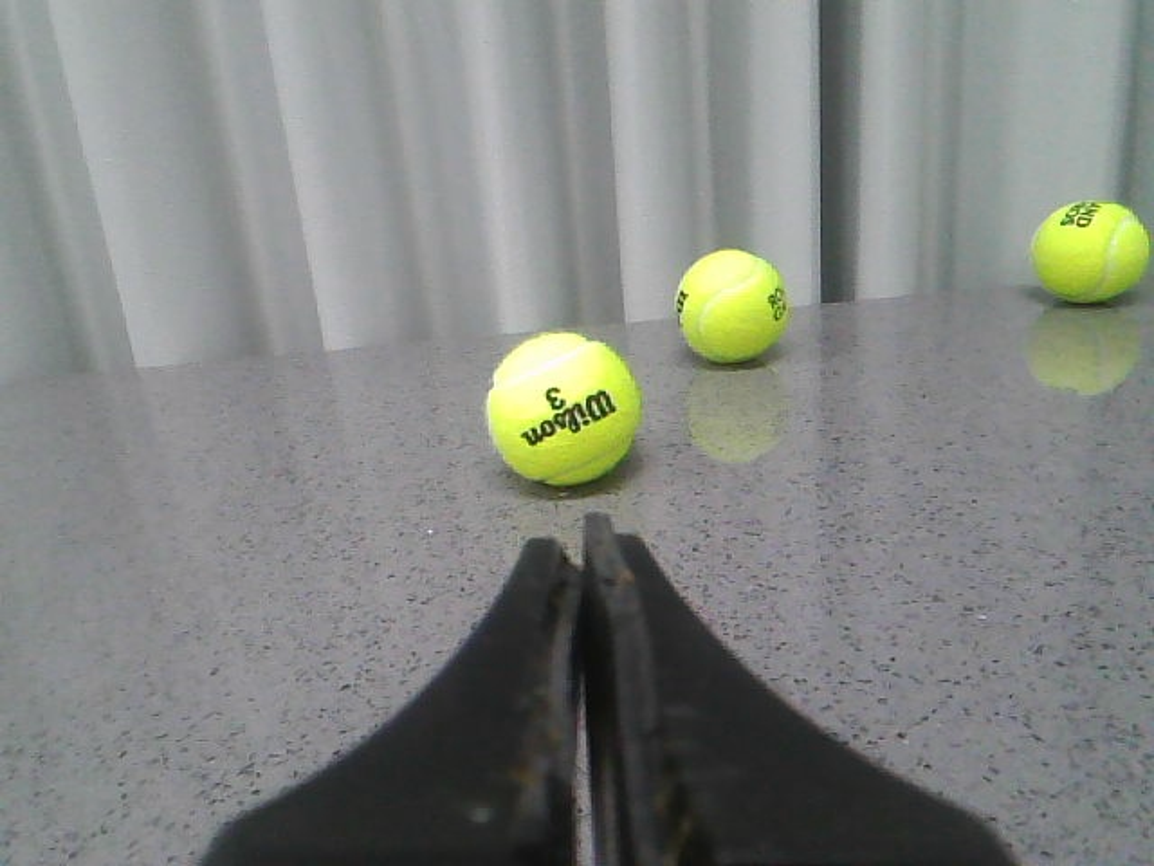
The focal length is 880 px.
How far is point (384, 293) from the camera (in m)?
0.677
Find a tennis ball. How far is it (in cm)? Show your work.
Location: (563, 406)
Edge pixels: (487, 408), (641, 408)
Size in pixels = 641 - 487 = 154 px
True size ≈ 6.7 cm
Depth = focal length * true size / size in pixels = 880 * 6.7 / 154 = 38.3 cm
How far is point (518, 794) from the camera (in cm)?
6.3
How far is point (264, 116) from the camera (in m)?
0.633
